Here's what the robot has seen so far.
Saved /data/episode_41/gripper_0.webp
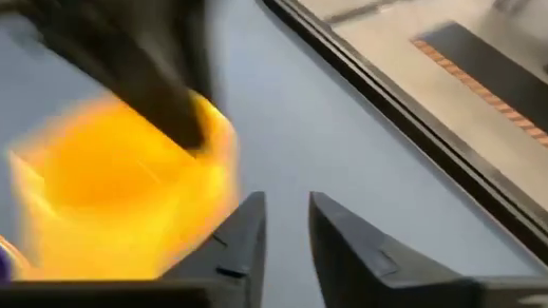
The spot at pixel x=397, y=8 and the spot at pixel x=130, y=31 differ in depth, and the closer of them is the spot at pixel x=130, y=31.
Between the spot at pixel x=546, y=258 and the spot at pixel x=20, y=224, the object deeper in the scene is the spot at pixel x=546, y=258.
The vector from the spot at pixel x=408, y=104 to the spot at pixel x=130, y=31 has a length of three hundred sixty-eight millimetres.
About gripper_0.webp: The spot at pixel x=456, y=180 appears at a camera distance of three hundred seventy-eight millimetres.
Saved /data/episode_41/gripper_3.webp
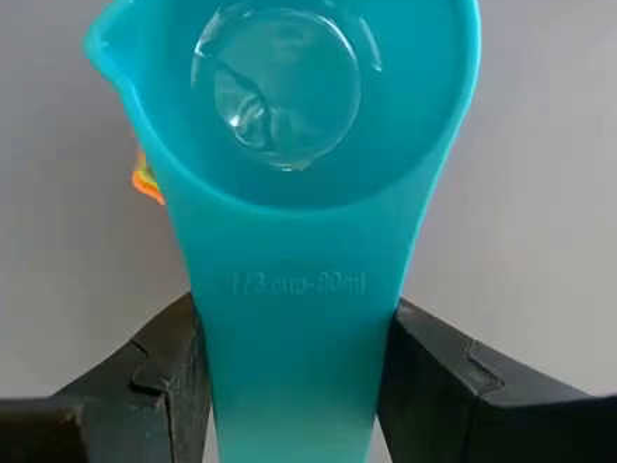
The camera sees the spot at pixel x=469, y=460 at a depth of sixty-three millimetres.
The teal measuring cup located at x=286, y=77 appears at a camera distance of one hundred six millimetres.
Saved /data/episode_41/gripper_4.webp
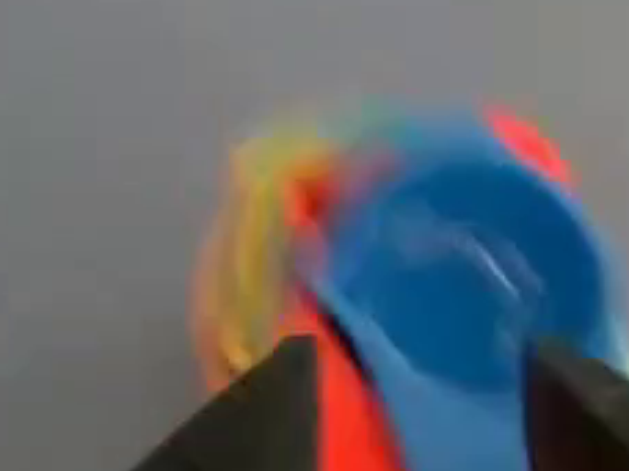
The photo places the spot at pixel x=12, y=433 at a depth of two hundred eight millimetres.
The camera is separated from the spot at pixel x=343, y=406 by one hundred thirty-eight millimetres.
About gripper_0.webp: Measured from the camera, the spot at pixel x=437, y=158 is three hundred eighty-eight millimetres away.
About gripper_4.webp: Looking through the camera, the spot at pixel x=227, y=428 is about eighty millimetres away.
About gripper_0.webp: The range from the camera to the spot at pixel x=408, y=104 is four hundred eighteen millimetres.
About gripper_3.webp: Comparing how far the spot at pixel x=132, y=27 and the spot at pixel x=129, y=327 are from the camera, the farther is the spot at pixel x=129, y=327.
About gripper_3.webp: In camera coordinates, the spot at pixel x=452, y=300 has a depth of two hundred thirty-nine millimetres.
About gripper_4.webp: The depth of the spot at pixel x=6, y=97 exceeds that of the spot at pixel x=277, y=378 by one hundred fifty-nine millimetres.
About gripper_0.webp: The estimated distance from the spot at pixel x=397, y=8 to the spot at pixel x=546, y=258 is two thousand twenty-four millimetres.
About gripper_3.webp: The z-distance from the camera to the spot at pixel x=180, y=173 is eighty-three millimetres.
